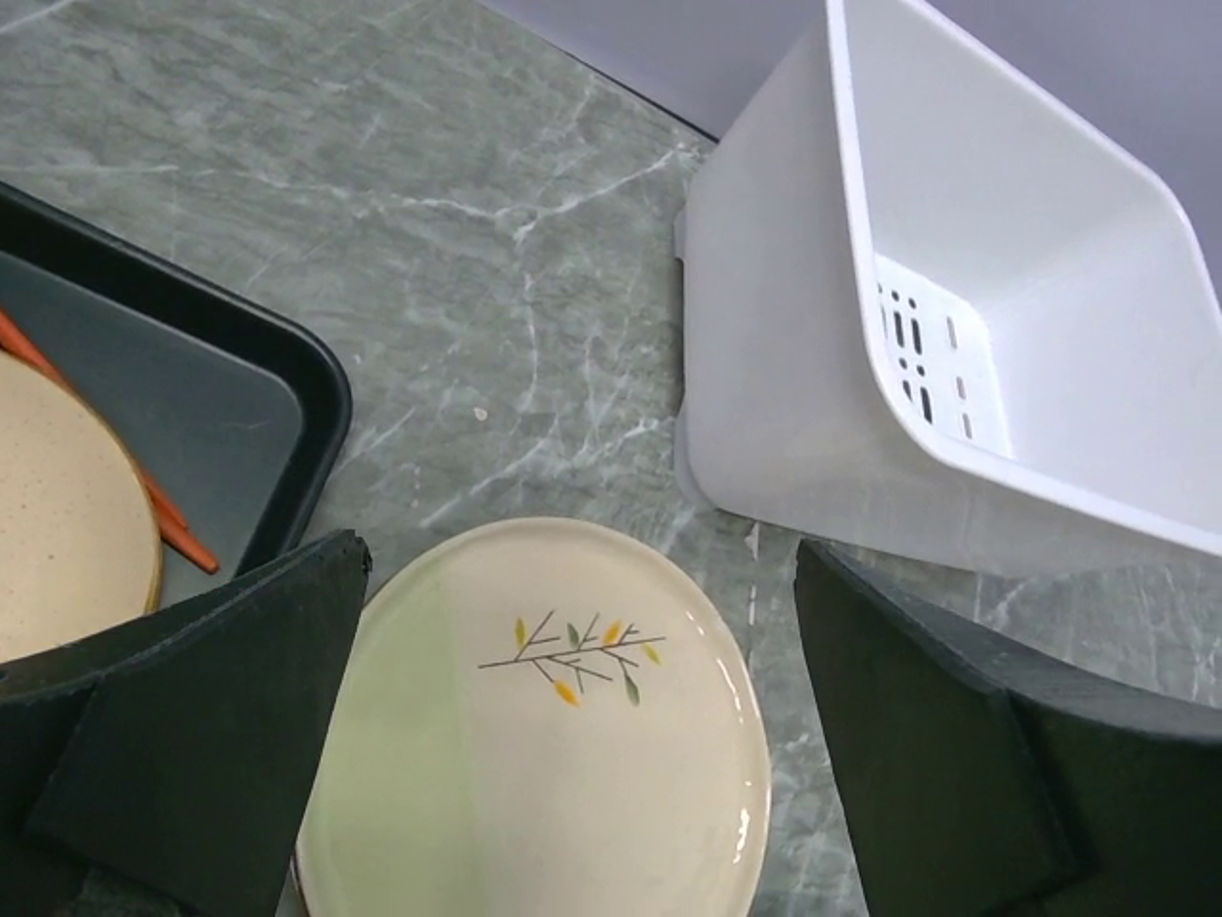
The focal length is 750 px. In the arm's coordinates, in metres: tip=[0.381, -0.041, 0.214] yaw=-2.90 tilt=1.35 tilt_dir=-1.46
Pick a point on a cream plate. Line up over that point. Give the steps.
Cream plate: at (545, 746)
Where the gripper would land: (366, 669)
Error right in the picture ≈ 0.078 m
Error up in the picture ≈ -0.022 m
Picture right, in the arm's axes = (cos(yaw), sin(yaw)) = (cos(-2.90), sin(-2.90)) = (-0.971, -0.239)
Picture up, in the arm's axes = (-sin(yaw), cos(yaw)) = (0.239, -0.971)
Move = error right × picture right + error up × picture up = 0.078 × (-0.971, -0.239) + (-0.022) × (0.239, -0.971) = (-0.081, 0.003) m
Target = tip + move = (0.381, -0.041) + (-0.081, 0.003) = (0.300, -0.038) m
Distance to move = √((-0.081)² + 0.003²) = 0.081 m
Lined up already (within 0.02 m)? 0.081 ≥ 0.02, so no
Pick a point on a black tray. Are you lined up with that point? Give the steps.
Black tray: at (226, 400)
Where the gripper would land: (366, 669)
Error right in the picture ≈ -0.069 m
Error up in the picture ≈ 0.107 m
Picture right, in the arm's axes = (cos(yaw), sin(yaw)) = (cos(-2.90), sin(-2.90)) = (-0.971, -0.239)
Picture up, in the arm's axes = (-sin(yaw), cos(yaw)) = (0.239, -0.971)
Move = error right × picture right + error up × picture up = -0.069 × (-0.971, -0.239) + 0.107 × (0.239, -0.971) = (0.093, -0.087) m
Target = tip + move = (0.381, -0.041) + (0.093, -0.087) = (0.474, -0.128) m
Distance to move = √(0.093² + (-0.087)²) = 0.127 m
Lined up (within 0.02 m)? 0.127 ≥ 0.02, so no
